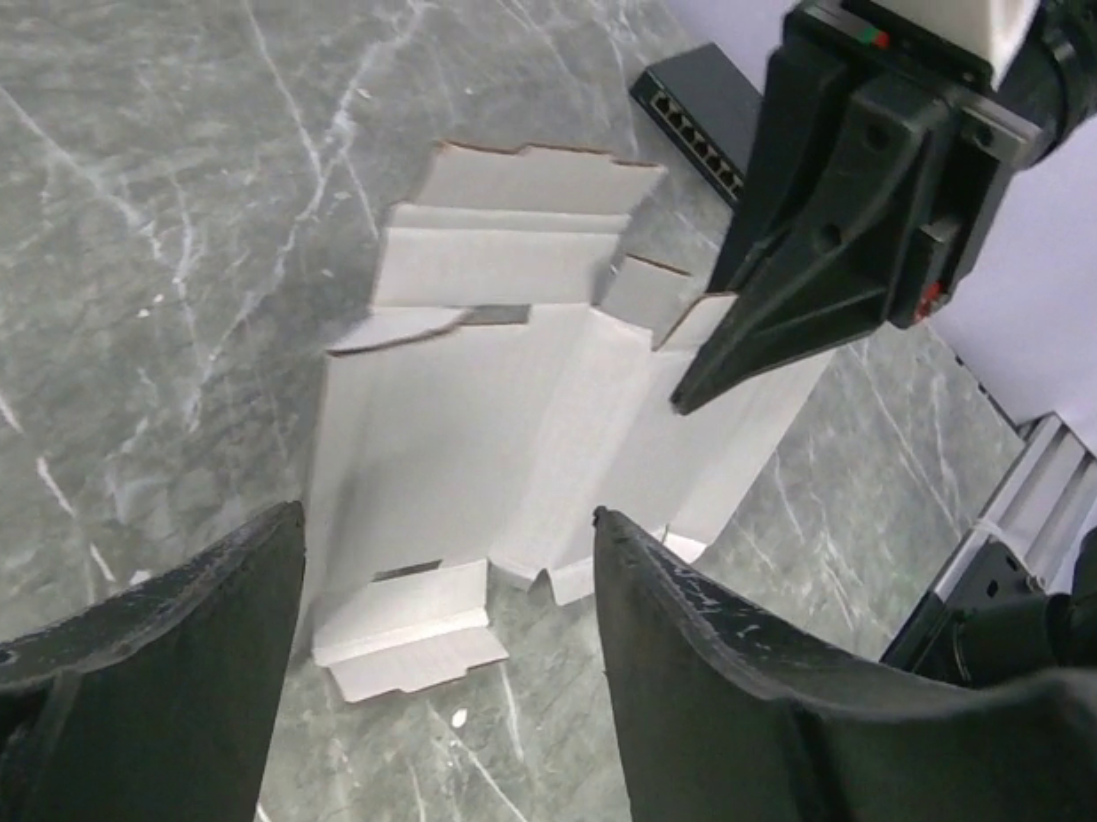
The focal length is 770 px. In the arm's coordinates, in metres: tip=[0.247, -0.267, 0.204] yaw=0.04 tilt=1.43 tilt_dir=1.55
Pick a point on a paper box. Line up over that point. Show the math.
Paper box: at (499, 421)
Where the gripper would land: (264, 698)
Gap right in the image: about 0.045 m
Gap up in the image: about 0.073 m
Image right, in the arm's axes = (cos(yaw), sin(yaw)) = (cos(0.04), sin(0.04)) = (0.999, 0.040)
Image up, in the arm's axes = (-sin(yaw), cos(yaw)) = (-0.040, 0.999)
Move = gap right * image right + gap up * image up = 0.045 * (0.999, 0.040) + 0.073 * (-0.040, 0.999) = (0.042, 0.075) m
Target = tip + move = (0.247, -0.267) + (0.042, 0.075) = (0.289, -0.192) m
Length of the move = sqrt(0.042^2 + 0.075^2) = 0.086 m
Lined up before moving (within 0.02 m)? 0.086 >= 0.02, so no
